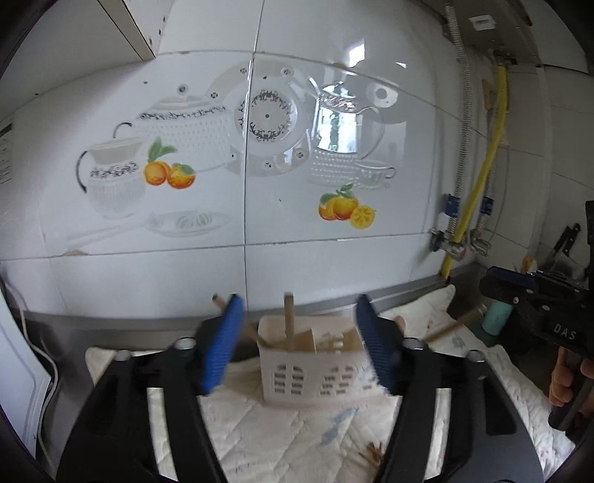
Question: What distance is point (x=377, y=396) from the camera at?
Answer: 28.2 centimetres

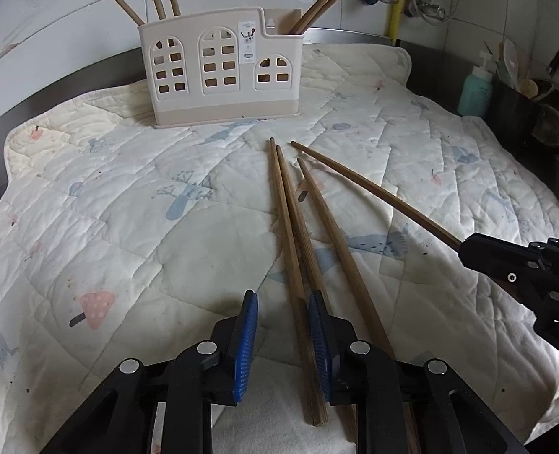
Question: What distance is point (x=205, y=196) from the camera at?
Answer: 19.2 centimetres

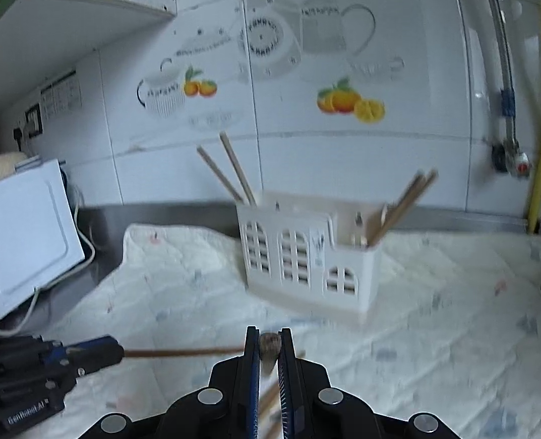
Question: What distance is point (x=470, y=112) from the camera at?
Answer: 36.7 centimetres

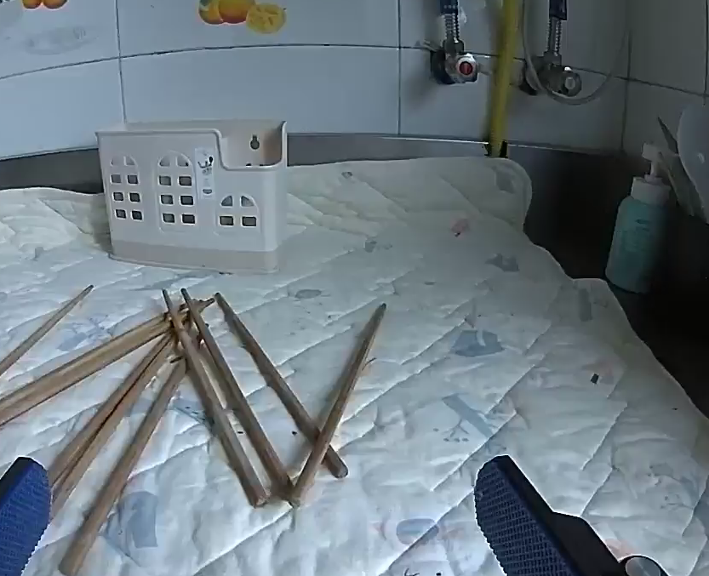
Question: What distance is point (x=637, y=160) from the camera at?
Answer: 62.2 centimetres

